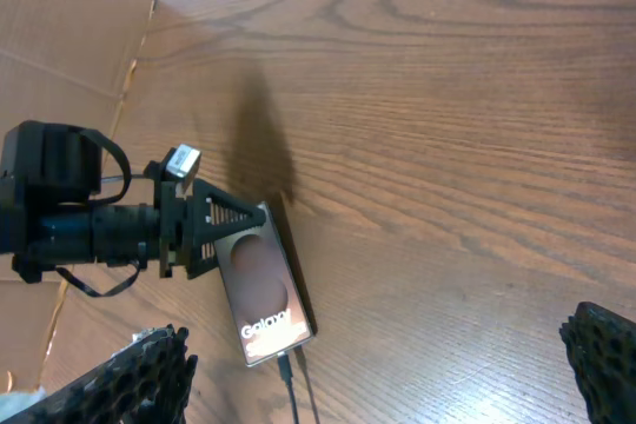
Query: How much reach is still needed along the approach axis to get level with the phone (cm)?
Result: 26.0 cm.
